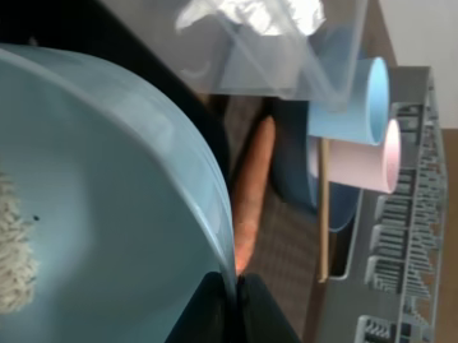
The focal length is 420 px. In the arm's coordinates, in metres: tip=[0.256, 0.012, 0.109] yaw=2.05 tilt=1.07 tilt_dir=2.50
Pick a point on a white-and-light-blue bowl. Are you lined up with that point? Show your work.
White-and-light-blue bowl: pixel (146, 260)
Going straight down, the gripper lands at: (4, 234)
Gap right in the picture ≈ 0.024 m
Gap up in the picture ≈ -0.008 m
Picture right, in the arm's axes = (cos(yaw), sin(yaw)) = (cos(2.05), sin(2.05)) = (-0.461, 0.887)
Picture up, in the arm's axes = (-sin(yaw), cos(yaw)) = (-0.887, -0.461)
Move = gap right * picture right + gap up * picture up = 0.024 * (-0.461, 0.887) + (-0.008) * (-0.887, -0.461) = (-0.004, 0.025) m
New position = tip + move = (0.256, 0.012) + (-0.004, 0.025) = (0.252, 0.037) m
Length of the move = sqrt((-0.004)^2 + 0.025^2) = 0.025 m
Lined up (within 0.02 m)? 0.025 >= 0.02, so no
